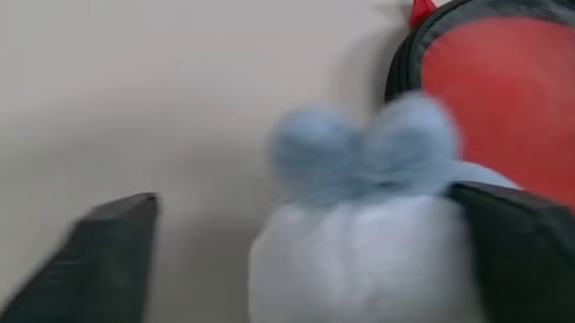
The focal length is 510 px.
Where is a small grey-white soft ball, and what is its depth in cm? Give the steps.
Location: (371, 287)
Opposite edges: (249, 293), (471, 271)
Span in the image = sqrt((471 - 249)**2 + (293 - 271)**2) = 223 px
Physical span ~ 4.3 cm
Depth = focal length * physical span / span in the image = 510 * 4.3 / 223 = 9.8 cm
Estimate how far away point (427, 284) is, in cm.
9.0
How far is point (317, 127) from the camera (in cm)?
9.5
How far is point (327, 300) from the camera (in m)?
0.091
